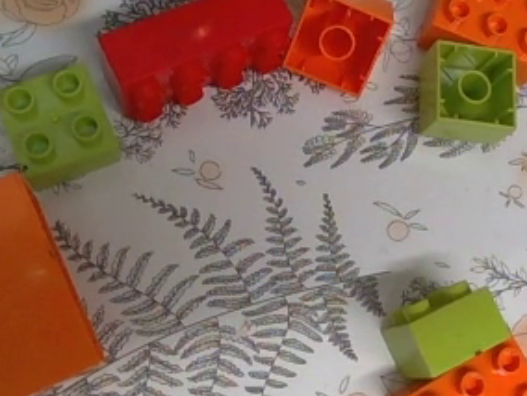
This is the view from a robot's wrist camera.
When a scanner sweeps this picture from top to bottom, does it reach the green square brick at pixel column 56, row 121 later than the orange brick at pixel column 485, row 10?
Yes.
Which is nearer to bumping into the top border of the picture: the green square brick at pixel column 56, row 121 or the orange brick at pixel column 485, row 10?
The orange brick.
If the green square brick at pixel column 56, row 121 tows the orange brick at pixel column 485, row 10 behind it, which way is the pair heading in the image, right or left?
Left.
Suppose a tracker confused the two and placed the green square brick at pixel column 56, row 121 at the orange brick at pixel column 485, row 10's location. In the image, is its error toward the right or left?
Right.
